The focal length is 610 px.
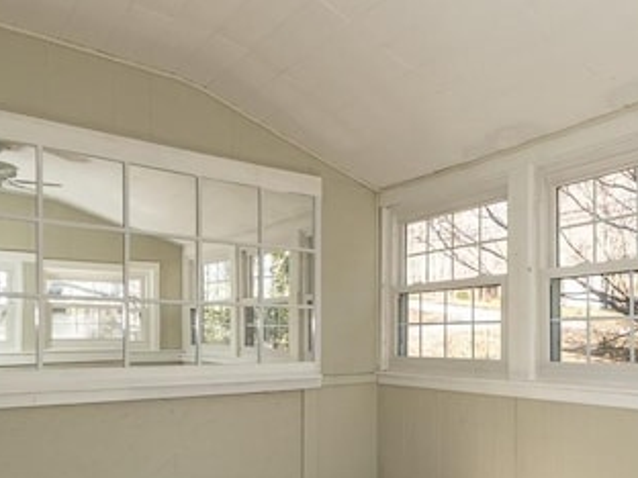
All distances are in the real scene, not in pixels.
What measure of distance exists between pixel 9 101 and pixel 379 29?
1711 mm

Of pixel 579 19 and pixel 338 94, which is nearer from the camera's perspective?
pixel 579 19

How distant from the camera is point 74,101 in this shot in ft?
11.0

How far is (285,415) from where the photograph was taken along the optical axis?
3.63 metres

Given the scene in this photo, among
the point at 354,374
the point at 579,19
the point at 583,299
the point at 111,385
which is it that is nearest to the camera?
the point at 579,19

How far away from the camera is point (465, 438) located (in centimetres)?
315

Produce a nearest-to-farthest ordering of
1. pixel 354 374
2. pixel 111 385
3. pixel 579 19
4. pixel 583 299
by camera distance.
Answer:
pixel 579 19
pixel 583 299
pixel 111 385
pixel 354 374

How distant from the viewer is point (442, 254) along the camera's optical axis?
363 cm

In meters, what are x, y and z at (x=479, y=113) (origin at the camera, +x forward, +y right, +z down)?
(2.92, 0.78, -0.60)

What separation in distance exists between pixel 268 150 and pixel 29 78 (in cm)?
117

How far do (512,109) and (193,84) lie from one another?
69.6 inches

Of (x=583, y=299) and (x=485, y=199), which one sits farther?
(x=485, y=199)

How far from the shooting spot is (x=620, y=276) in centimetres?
251

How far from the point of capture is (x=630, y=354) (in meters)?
2.42

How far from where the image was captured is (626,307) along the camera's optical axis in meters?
2.46

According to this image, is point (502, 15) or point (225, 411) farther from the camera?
point (225, 411)

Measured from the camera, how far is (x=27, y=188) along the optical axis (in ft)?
10.5

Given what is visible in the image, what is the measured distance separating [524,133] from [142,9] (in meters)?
1.78

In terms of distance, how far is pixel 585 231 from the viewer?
2.72 m

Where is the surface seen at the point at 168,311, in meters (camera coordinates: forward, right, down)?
(3.45, -0.75, 0.39)

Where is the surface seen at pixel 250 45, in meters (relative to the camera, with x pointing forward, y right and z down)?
(3.14, -0.29, -0.89)

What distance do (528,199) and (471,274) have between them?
0.61 meters

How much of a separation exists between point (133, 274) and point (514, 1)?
224cm
